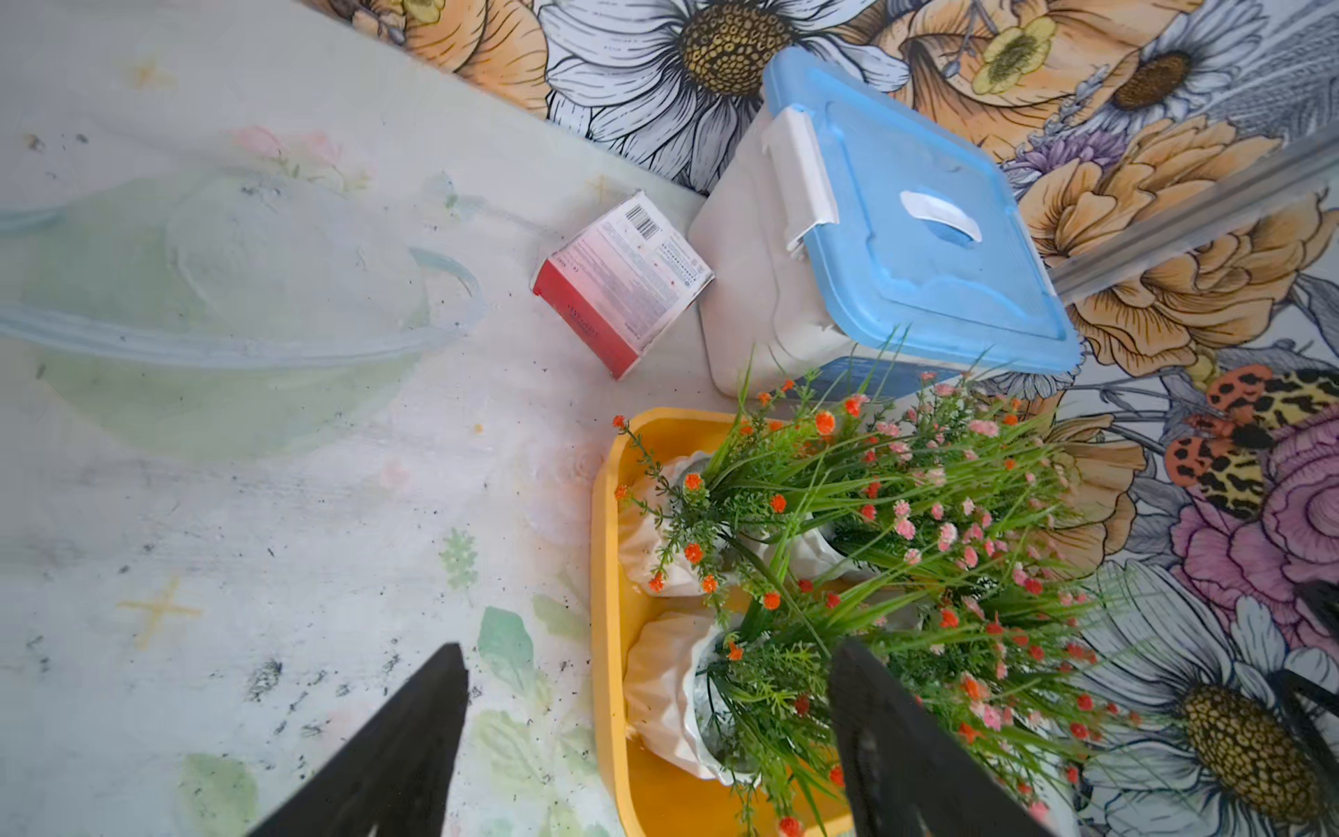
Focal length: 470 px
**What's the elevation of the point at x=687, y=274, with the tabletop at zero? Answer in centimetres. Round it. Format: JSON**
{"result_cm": 4}

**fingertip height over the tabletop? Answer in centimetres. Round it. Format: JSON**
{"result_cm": 24}

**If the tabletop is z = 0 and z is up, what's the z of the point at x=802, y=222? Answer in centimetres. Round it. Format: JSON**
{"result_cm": 17}

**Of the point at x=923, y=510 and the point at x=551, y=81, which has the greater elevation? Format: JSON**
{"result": "point at x=923, y=510"}

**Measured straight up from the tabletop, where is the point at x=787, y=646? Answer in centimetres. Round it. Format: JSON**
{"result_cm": 13}

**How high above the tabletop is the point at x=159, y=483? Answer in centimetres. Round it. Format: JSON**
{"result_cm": 0}

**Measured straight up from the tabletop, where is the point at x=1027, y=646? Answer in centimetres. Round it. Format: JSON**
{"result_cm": 15}

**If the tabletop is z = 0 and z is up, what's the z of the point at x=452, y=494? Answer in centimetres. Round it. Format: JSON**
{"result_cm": 0}

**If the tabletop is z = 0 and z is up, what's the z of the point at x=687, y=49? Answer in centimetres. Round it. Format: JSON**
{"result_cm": 11}

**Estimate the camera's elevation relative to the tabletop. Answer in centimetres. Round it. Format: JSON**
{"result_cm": 34}

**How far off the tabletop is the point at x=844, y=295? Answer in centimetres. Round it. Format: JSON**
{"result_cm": 18}

